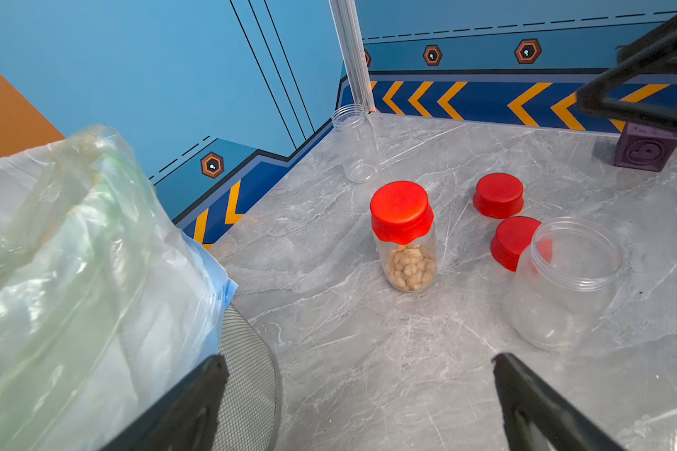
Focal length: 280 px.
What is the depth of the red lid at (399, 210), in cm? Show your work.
True size ≈ 7.0 cm
Opposite edges: (391, 182), (409, 242)
Apparent size = √((409 - 391)² + (242 - 182)²) = 63 px
Distance = focal length · true size / apparent size = 280 · 7.0 / 63 = 31.1 cm
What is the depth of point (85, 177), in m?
0.232
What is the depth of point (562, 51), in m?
0.513
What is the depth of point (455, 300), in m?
0.357
